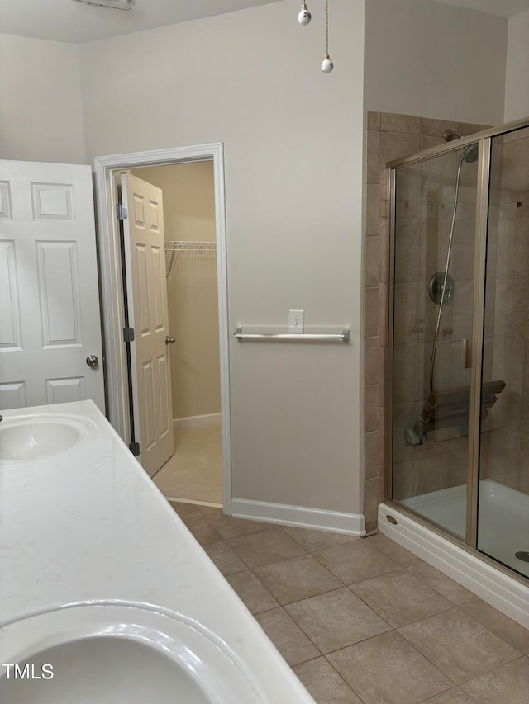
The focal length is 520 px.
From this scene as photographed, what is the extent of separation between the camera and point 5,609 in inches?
30.1

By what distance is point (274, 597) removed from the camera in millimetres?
2219

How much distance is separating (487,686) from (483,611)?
41 cm

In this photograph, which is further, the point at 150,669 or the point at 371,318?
the point at 371,318

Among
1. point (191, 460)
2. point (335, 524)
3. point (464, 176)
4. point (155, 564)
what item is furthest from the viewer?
point (191, 460)

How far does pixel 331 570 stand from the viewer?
95.0 inches

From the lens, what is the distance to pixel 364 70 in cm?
241

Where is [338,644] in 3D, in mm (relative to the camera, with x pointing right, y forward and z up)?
(275, 1928, -1088)

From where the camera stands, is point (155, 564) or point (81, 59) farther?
point (81, 59)

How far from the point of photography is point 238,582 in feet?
7.66

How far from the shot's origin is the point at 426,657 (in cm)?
185

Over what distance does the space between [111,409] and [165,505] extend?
2128 mm

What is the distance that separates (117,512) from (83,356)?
6.64ft

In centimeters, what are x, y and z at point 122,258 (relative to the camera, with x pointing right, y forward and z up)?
(-85, 312, 56)

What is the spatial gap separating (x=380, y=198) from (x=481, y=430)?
1211 mm

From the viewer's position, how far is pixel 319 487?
2.79 meters

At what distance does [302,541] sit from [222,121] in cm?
221

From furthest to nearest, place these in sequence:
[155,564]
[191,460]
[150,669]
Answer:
1. [191,460]
2. [155,564]
3. [150,669]

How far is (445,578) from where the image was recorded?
7.66ft

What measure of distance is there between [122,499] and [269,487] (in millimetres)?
1842

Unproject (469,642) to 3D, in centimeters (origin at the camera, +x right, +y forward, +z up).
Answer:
(76, 192, -108)

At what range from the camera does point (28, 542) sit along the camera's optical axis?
0.96 m

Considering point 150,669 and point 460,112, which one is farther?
point 460,112
